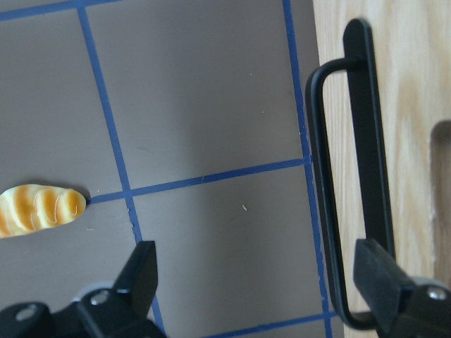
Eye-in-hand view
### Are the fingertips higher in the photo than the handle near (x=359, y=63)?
No

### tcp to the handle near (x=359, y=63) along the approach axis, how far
75 millimetres

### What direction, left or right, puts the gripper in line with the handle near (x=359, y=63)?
Right

